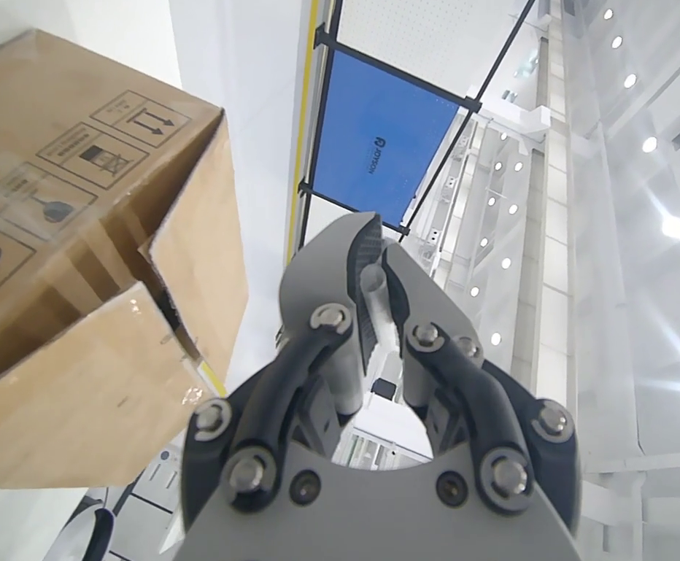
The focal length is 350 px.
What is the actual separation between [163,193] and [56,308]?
84 millimetres

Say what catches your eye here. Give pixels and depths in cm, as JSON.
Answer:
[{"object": "strip", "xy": [376, 280], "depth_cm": 11.7}]

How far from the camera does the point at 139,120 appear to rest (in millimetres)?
218

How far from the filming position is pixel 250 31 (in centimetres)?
150.7

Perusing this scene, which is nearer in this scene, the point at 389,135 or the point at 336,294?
the point at 336,294

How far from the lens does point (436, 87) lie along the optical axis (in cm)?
204.6

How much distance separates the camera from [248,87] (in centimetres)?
171.3

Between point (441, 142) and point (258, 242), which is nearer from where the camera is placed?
point (441, 142)

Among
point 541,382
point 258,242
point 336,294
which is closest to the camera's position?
point 336,294

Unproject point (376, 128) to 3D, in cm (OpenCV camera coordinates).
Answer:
(26.8, -112.4, 247.1)

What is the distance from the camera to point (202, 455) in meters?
0.074

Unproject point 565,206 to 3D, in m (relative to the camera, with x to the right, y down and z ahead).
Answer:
(3.822, -1.240, 5.423)

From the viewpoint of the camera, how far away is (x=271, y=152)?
2344mm

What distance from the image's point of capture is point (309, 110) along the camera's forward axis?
2.629m

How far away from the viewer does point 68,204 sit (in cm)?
18.5

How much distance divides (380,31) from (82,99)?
2.249m

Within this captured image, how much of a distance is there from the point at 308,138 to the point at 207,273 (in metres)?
2.901

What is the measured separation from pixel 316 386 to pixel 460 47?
7.610ft
